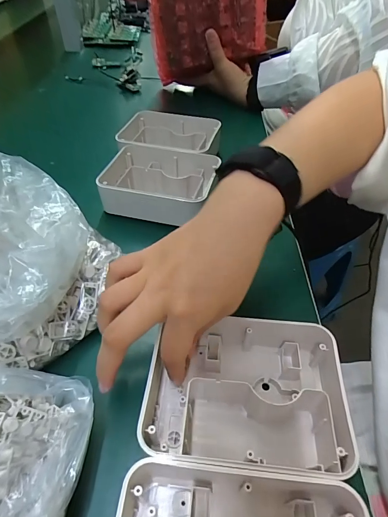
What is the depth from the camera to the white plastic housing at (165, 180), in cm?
39.7
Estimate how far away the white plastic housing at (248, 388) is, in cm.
23.2
